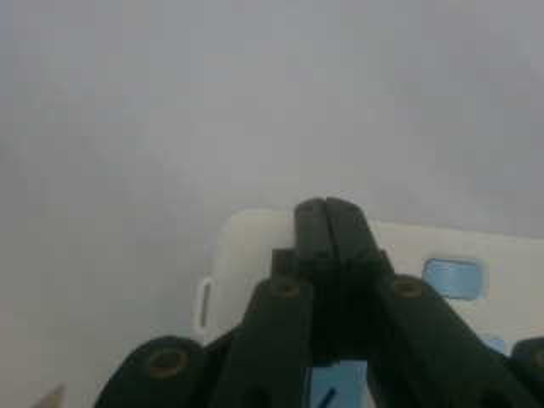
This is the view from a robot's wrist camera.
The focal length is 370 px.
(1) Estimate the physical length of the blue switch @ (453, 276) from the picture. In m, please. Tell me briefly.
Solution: Along its longest axis, the blue switch @ (453, 276) measures 0.018 m.
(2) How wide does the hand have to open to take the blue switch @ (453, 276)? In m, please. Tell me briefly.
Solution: To fit around the blue switch @ (453, 276), the fingers should spread 0.011 m.
